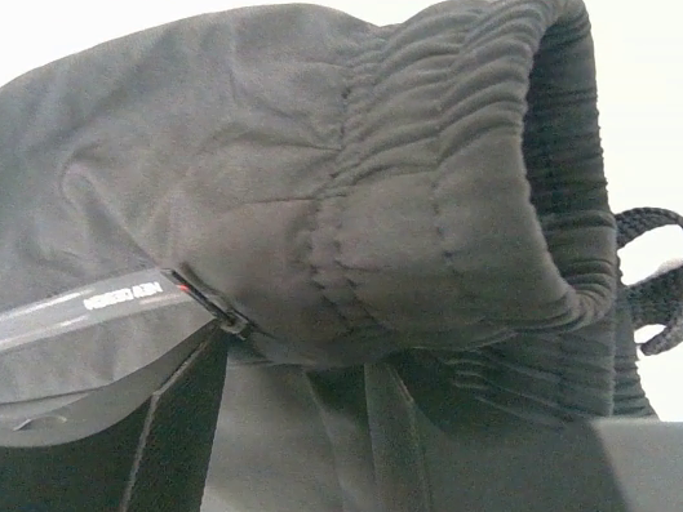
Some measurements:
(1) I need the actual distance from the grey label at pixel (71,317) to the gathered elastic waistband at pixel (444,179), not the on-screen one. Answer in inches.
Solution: 6 in
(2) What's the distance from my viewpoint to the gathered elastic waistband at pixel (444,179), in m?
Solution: 0.09 m
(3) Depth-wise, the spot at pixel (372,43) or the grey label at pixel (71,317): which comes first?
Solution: the spot at pixel (372,43)
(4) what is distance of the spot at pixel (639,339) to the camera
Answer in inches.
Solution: 5 in
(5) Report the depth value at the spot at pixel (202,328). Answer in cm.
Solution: 14 cm
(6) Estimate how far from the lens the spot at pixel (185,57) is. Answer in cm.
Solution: 13 cm
